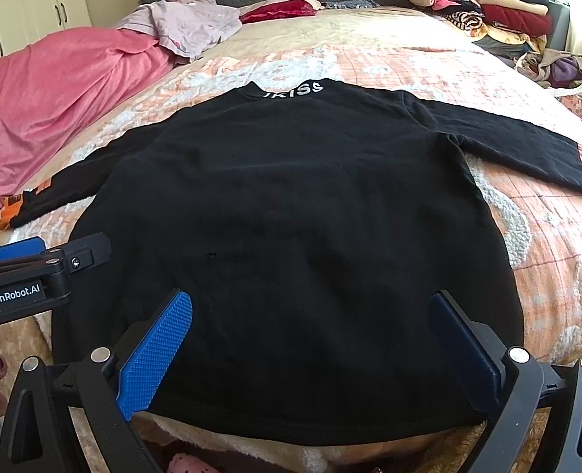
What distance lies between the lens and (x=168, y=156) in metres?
0.342

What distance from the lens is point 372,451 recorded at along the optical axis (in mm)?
190

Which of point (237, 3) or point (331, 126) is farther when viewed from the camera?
point (237, 3)

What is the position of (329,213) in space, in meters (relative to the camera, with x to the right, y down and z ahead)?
(0.032, -0.020, 0.242)

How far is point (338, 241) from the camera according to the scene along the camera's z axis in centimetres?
22.5

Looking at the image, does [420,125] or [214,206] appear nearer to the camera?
[214,206]

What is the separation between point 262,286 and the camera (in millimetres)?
213

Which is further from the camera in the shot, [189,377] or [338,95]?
[338,95]

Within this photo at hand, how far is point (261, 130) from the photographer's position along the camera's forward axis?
350mm

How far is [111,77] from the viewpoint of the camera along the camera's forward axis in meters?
0.601

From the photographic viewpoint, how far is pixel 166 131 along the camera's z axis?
1.288 ft

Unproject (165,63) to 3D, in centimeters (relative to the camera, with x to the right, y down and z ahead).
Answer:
(-42.6, -55.4, 76.7)

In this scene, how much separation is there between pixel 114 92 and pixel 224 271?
0.744 m

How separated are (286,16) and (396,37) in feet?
2.869

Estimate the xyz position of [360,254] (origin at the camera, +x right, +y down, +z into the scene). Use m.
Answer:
(0.053, 0.014, 0.216)

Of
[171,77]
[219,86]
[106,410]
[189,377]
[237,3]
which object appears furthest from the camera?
[237,3]

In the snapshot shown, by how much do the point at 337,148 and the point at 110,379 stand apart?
0.291 meters

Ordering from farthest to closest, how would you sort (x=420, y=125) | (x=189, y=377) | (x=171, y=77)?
(x=171, y=77) > (x=420, y=125) > (x=189, y=377)

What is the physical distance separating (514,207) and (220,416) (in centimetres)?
30.8

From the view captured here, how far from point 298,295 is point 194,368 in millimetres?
95

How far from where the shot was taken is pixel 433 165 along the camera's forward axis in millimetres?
256

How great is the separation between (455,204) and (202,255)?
221 mm

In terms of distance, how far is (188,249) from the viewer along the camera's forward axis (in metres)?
0.237
